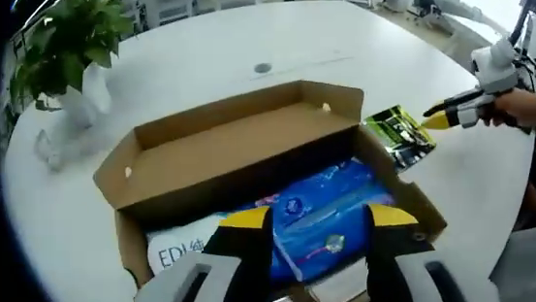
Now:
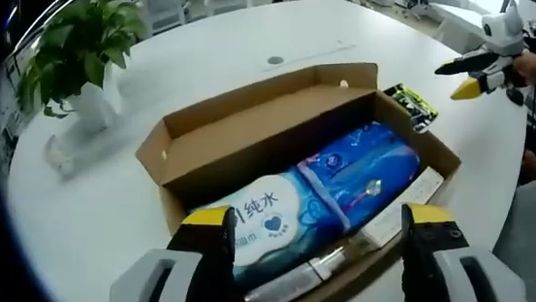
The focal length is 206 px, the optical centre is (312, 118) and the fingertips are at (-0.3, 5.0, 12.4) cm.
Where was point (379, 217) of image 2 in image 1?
[336, 277]
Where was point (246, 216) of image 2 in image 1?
[189, 255]
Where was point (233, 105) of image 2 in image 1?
[206, 120]
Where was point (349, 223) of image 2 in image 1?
[302, 276]
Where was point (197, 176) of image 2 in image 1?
[153, 203]
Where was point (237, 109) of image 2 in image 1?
[211, 124]
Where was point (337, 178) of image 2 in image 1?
[293, 228]
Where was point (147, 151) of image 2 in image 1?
[107, 169]
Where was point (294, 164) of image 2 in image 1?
[251, 202]
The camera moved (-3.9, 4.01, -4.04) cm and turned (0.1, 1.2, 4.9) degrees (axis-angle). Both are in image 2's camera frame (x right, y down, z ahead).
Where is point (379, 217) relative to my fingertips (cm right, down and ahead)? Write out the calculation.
Match in image 1: (336, 277)
Lens distortion: too large to triangulate
Depth by eye ≈ 17.5 cm
Right of the camera ≈ 6.4 cm
Down from the camera ≈ 9.5 cm
From the fingertips = (right, down, depth) − fingertips = (6.4, 9.5, 17.5) − (-0.3, 5.0, 12.4) = (6.7, 4.5, 5.1) cm
Is that point where the fingertips would close? no
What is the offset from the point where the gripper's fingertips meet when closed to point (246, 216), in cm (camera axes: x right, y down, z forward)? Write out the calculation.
Match in image 1: (189, 255)
Lens distortion: too large to triangulate
Depth by eye ≈ 16.9 cm
Right of the camera ≈ -6.2 cm
Down from the camera ≈ 9.1 cm
From the fingertips = (right, down, depth) − fingertips = (-6.2, 9.1, 16.9) − (-0.3, 5.0, 12.4) = (-5.9, 4.1, 4.5) cm
Is that point where the fingertips would close? no
